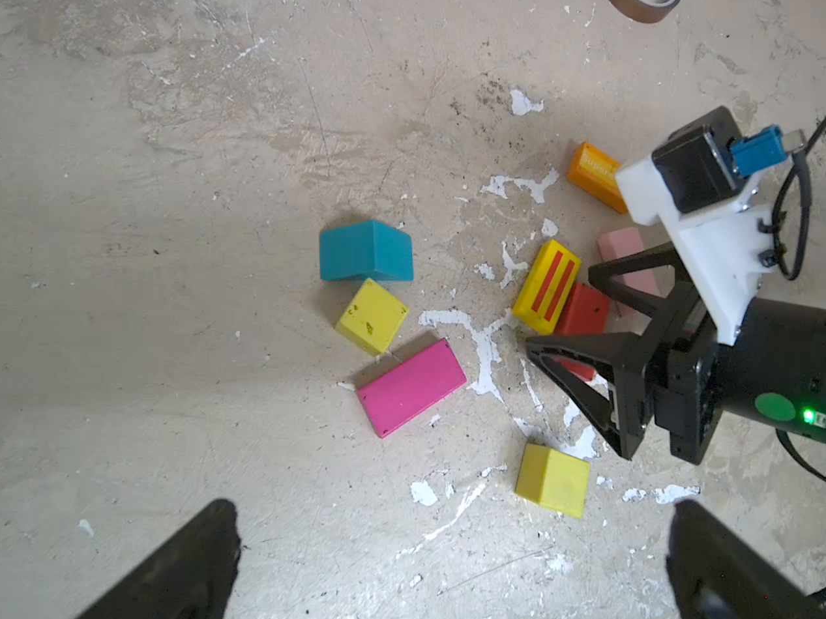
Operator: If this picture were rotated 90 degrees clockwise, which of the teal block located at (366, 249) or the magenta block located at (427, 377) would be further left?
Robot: the magenta block
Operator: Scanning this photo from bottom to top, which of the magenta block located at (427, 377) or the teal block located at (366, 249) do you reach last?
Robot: the teal block
